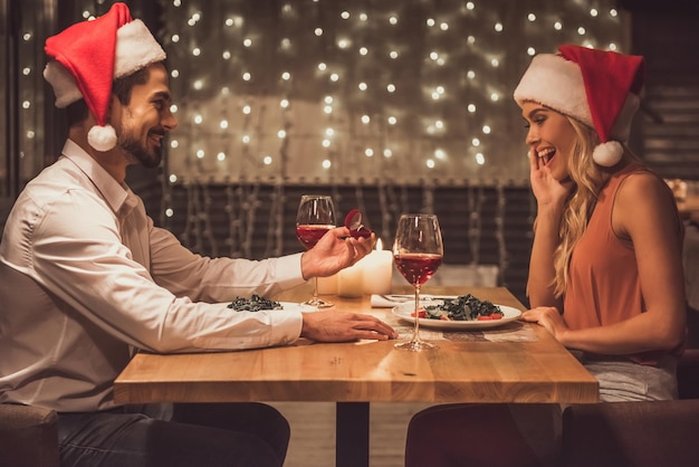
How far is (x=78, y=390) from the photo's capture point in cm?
203

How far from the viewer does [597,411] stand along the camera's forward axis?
76.0 inches

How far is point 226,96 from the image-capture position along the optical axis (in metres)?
6.19

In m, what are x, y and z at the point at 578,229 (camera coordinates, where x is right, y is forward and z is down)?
(0.62, 2.47, -0.01)

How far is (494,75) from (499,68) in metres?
0.06

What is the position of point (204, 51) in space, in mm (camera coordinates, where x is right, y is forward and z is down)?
(-974, 6152, -1223)

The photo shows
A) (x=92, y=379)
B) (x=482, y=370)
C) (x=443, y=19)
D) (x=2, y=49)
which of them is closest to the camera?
(x=482, y=370)

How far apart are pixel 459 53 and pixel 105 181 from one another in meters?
4.26

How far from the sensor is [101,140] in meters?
2.20

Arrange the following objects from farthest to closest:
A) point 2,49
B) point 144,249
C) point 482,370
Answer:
point 2,49
point 144,249
point 482,370

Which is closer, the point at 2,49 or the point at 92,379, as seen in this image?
the point at 92,379

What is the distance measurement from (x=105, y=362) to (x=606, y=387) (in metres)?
1.20

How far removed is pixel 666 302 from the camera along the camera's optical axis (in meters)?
2.16

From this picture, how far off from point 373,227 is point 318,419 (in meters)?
2.34

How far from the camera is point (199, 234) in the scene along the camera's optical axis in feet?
20.8

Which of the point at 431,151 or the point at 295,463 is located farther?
the point at 431,151

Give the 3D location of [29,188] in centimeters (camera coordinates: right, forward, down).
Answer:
(-72, 206, -10)

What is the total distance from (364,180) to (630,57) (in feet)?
12.7

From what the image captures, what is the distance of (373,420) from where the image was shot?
4.25m

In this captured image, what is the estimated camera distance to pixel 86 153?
88.6 inches

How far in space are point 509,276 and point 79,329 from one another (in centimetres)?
468

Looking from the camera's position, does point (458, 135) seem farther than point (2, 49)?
Yes

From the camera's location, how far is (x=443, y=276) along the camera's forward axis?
21.0 feet
